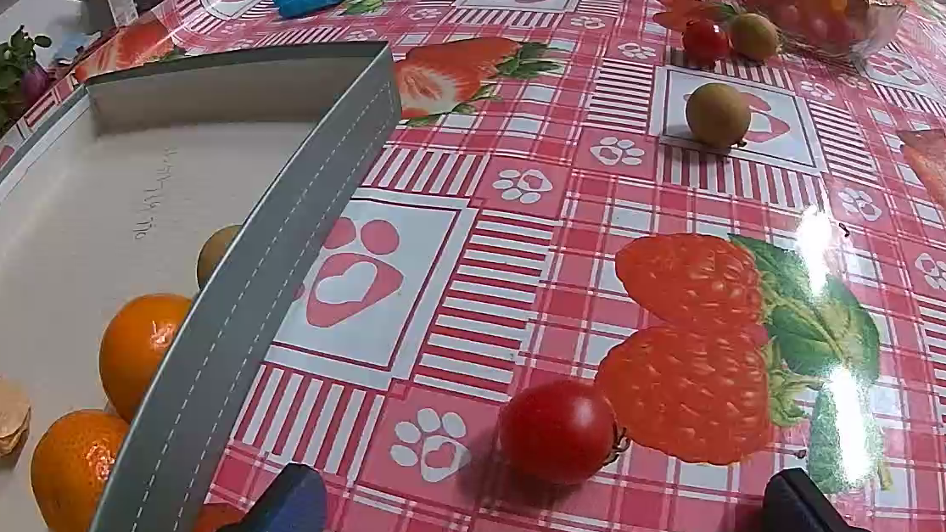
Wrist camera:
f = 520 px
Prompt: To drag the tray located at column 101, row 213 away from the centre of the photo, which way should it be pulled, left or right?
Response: left

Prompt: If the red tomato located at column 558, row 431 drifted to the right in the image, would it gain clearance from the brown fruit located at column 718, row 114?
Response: no

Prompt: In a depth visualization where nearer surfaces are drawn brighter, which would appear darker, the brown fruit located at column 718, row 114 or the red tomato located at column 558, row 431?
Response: the brown fruit

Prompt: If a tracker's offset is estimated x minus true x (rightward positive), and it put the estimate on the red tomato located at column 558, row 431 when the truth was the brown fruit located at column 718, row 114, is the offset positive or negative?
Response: negative

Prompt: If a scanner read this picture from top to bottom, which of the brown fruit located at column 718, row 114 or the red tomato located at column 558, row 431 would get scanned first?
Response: the brown fruit

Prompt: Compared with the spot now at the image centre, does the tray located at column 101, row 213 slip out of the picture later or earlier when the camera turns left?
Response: later

